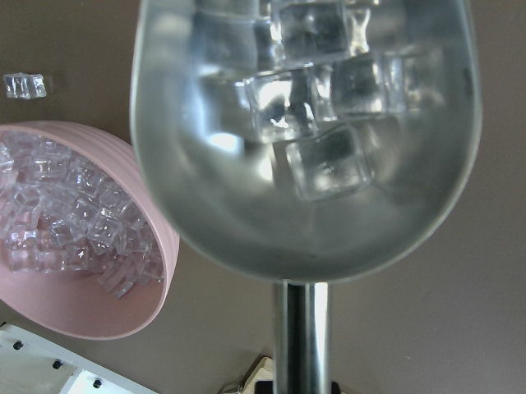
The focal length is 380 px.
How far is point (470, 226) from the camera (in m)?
0.323
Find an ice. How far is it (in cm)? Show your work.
Location: (22, 85)
Endpoints: (25, 73), (25, 98)
Size in pixels = 98 - 73 = 25 px
Physical size ≈ 2.2 cm
Depth = focal length · physical size / size in pixels = 380 · 2.2 / 25 = 33.4 cm
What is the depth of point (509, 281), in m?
0.339
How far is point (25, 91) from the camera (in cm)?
34.1
